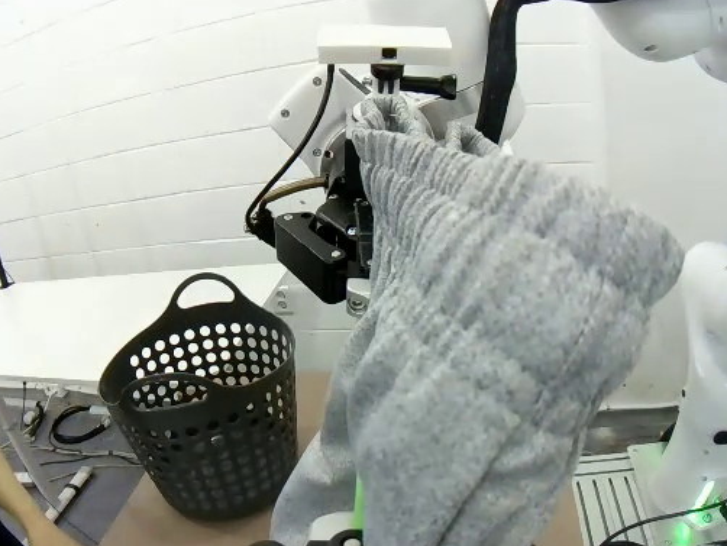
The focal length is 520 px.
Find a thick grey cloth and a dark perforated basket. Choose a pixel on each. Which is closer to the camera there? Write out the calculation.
Thick grey cloth: pixel (519, 283), depth ≈ 6.7 cm
Dark perforated basket: pixel (229, 413), depth ≈ 52.8 cm
Comparison: 6.7 < 52.8
Answer: thick grey cloth
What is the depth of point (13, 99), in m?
1.774
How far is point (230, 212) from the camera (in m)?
1.795
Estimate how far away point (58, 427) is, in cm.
230.1
